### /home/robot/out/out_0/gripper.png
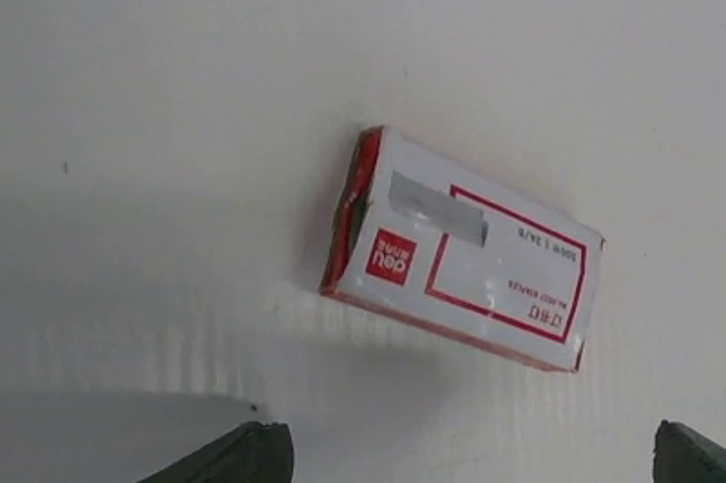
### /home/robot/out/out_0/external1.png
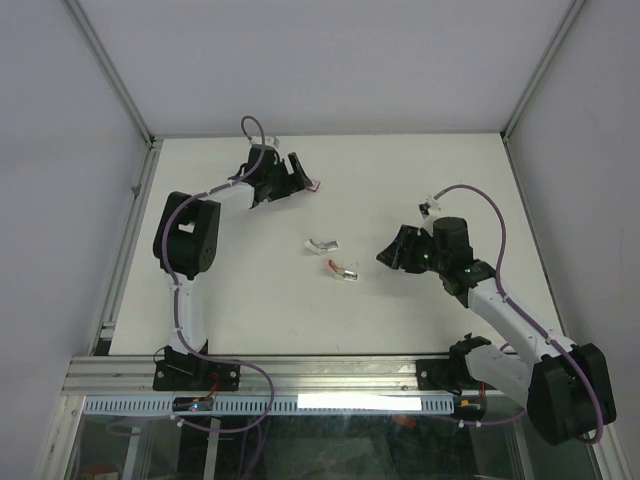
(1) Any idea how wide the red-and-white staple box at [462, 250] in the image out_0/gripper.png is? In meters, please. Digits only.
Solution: 0.038
